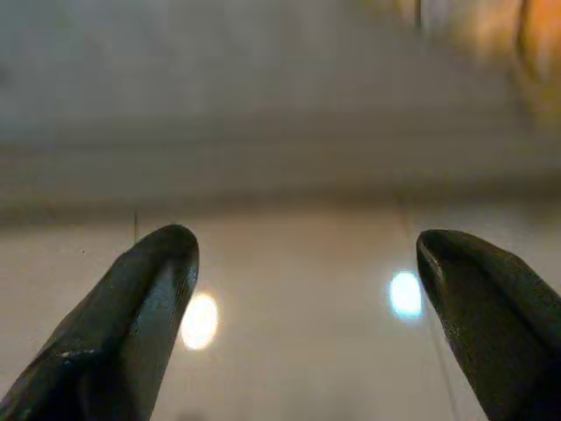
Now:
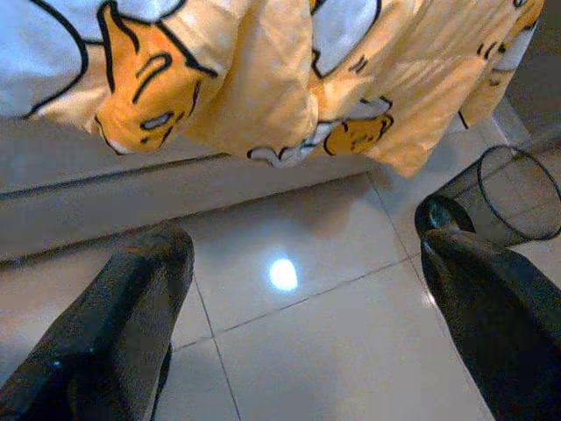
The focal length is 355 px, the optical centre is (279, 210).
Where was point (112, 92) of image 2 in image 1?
out of view
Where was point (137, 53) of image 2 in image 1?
out of view
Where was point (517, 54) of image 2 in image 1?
out of view
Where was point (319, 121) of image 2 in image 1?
out of view
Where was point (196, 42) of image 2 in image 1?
out of view
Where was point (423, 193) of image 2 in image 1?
out of view
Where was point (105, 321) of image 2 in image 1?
on the gripper
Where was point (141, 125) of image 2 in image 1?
out of view
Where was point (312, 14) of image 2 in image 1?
out of view
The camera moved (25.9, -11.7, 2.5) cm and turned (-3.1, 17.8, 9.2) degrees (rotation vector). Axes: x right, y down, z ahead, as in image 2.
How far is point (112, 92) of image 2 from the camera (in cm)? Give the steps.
Same point in image 1: out of view, so can't triangulate
Depth ≈ 31.6 cm
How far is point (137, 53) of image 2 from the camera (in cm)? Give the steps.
Same point in image 1: out of view, so can't triangulate
Depth ≈ 29.3 cm
